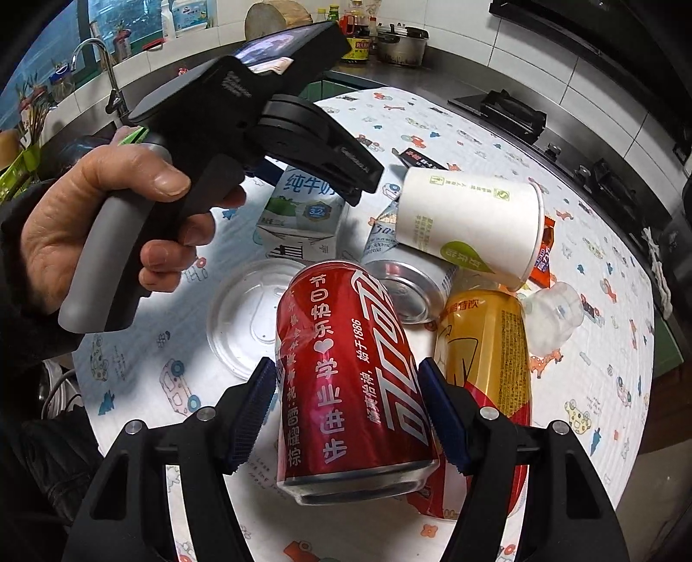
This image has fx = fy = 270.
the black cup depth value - No black cup visible
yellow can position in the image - <488, 359>
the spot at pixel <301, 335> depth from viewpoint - 10.3 cm
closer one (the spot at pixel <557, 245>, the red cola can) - The red cola can
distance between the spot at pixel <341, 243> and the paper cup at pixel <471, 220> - 13.5 cm
